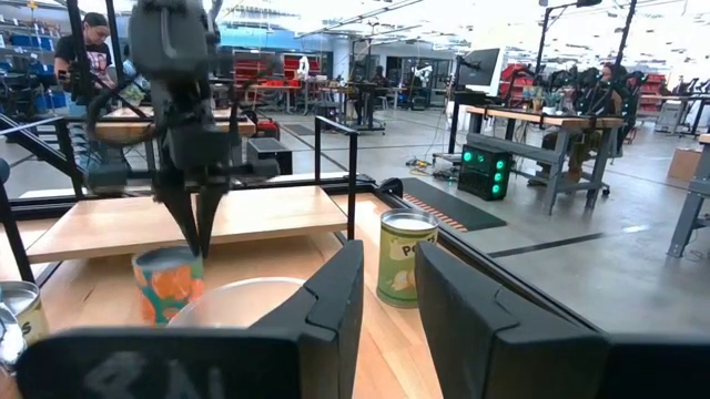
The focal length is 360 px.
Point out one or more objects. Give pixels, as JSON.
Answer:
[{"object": "person", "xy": [99, 55]}]

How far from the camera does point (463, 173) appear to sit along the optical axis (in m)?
4.408

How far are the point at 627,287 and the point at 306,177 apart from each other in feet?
8.059

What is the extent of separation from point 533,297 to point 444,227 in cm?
19.8

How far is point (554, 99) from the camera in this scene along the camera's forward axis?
3360mm

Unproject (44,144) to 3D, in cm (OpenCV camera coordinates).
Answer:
(-52.0, -9.2, 59.1)

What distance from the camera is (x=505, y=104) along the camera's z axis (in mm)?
3584

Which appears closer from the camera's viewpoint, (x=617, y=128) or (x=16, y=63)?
(x=16, y=63)

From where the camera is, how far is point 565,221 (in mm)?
3402

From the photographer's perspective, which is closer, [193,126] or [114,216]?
[193,126]

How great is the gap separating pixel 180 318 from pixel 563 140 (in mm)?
3807

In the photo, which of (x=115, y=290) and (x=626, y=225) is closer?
(x=115, y=290)

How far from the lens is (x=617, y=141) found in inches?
144.27

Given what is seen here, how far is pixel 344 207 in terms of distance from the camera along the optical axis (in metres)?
0.717

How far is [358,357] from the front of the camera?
0.336 metres

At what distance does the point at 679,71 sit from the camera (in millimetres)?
4284

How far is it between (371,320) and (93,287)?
33.3 cm

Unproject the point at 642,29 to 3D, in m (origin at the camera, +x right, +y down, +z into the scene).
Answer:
(3.425, -2.036, 4.229)
